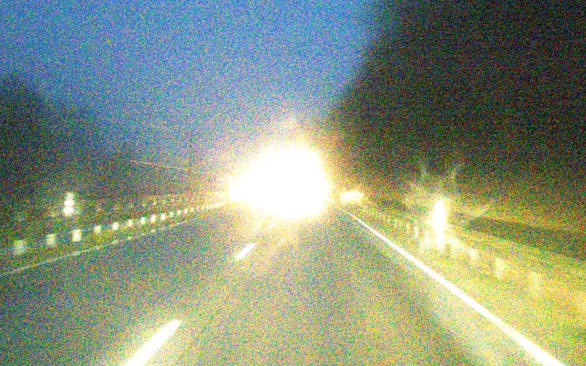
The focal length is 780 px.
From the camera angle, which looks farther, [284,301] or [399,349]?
[284,301]

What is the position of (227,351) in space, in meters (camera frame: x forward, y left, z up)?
(7.10, 0.59, -1.45)

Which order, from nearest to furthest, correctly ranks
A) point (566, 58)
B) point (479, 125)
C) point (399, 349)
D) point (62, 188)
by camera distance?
point (399, 349), point (62, 188), point (566, 58), point (479, 125)

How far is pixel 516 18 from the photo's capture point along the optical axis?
28667mm

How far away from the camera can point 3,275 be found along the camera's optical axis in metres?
12.8

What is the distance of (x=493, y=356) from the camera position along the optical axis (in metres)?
7.05

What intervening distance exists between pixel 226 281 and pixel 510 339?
5444mm

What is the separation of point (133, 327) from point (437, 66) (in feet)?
100

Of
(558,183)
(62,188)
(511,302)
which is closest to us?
(511,302)

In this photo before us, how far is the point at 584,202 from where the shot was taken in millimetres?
13742

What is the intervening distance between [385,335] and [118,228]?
1751 centimetres

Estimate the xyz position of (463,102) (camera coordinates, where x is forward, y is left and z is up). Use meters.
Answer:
(32.91, -7.21, 3.24)

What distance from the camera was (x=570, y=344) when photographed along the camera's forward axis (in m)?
7.29

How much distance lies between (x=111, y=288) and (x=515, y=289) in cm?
580

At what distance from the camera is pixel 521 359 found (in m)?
6.82

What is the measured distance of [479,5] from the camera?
1106 inches

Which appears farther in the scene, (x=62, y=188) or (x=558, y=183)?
(x=62, y=188)

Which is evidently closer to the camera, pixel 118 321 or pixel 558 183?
pixel 118 321

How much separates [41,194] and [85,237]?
2625 millimetres

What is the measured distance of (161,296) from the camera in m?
10.3

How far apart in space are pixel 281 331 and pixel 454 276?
528 cm

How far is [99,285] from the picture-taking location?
1138 cm

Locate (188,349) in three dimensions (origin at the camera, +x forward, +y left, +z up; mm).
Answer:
(7033, 932, -1414)
